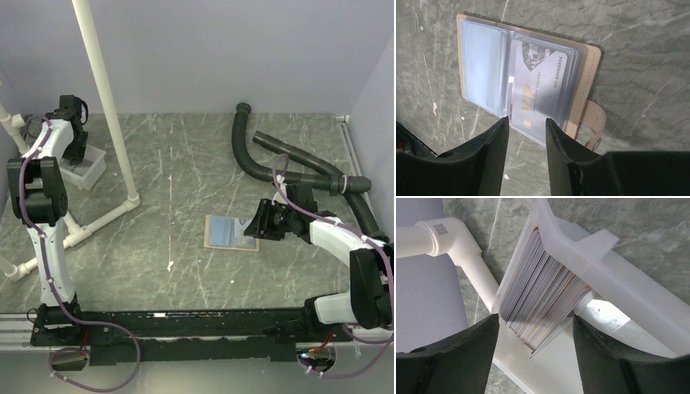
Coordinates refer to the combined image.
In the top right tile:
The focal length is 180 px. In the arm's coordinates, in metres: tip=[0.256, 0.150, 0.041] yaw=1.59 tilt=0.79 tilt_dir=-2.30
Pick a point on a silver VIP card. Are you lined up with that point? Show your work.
Silver VIP card: at (536, 87)
Going straight down, the gripper lands at: (539, 113)
Error right in the image ≈ -0.003 m
Error up in the image ≈ 0.024 m
Image right, in the arm's axes = (cos(yaw), sin(yaw)) = (cos(1.59), sin(1.59)) = (-0.019, 1.000)
Image up, in the arm's axes = (-sin(yaw), cos(yaw)) = (-1.000, -0.019)
Move = error right × image right + error up × image up = -0.003 × (-0.019, 1.000) + 0.024 × (-1.000, -0.019) = (-0.024, -0.003) m
New position = tip + move = (0.256, 0.150) + (-0.024, -0.003) = (0.232, 0.147) m
Length of the move = √((-0.024)² + (-0.003)²) = 0.024 m
Lined up (within 0.02 m)? 0.024 ≥ 0.02, so no
